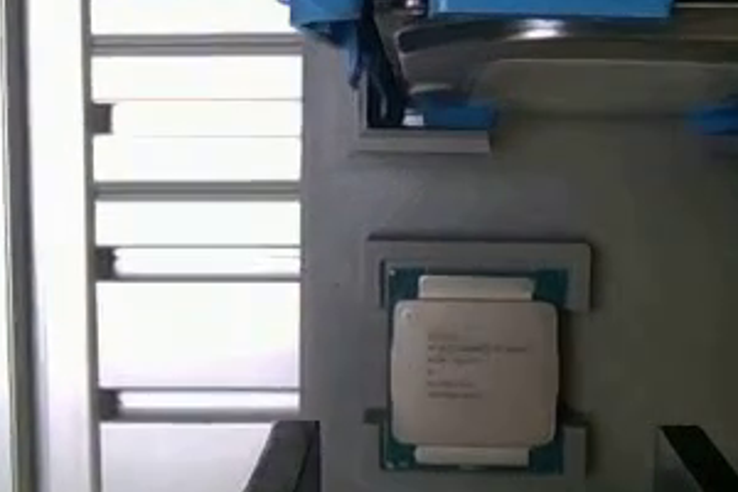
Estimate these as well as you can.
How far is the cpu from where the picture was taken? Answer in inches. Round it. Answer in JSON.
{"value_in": 10}
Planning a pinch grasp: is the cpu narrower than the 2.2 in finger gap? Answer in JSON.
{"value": true}
